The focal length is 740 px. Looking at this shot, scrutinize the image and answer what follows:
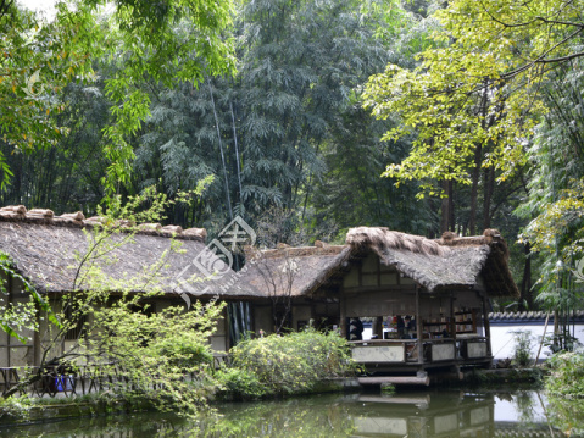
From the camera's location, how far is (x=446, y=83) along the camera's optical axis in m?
9.78

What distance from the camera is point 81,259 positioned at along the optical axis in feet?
36.4

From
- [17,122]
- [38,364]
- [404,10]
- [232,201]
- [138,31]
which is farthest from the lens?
[404,10]

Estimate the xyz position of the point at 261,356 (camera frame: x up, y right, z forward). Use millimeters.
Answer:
(-2595, -577, 13749)

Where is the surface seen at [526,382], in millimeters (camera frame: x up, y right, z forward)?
(-3722, 5276, 17117)

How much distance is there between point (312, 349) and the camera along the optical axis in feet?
48.1

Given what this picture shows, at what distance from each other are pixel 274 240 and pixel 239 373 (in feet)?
21.7

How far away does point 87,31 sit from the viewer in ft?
28.9

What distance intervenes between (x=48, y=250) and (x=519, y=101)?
7.97 meters

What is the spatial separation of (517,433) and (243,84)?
43.0 ft

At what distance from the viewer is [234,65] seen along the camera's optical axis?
10117mm

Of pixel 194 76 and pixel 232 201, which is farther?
pixel 232 201

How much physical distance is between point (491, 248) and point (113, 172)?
1031 cm

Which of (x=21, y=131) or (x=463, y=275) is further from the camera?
(x=463, y=275)

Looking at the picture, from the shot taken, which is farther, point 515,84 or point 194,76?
point 515,84

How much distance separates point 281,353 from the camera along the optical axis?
13892mm

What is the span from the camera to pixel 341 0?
854 inches

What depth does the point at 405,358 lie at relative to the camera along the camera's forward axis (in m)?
15.4

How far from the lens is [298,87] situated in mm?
20257

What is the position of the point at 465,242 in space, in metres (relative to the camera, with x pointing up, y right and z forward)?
(-0.57, 4.08, 18.00)

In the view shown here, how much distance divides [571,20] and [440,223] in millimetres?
15077

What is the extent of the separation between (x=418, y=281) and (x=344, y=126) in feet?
28.1

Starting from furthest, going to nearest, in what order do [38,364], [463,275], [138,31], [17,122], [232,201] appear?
[232,201] → [463,275] → [38,364] → [138,31] → [17,122]
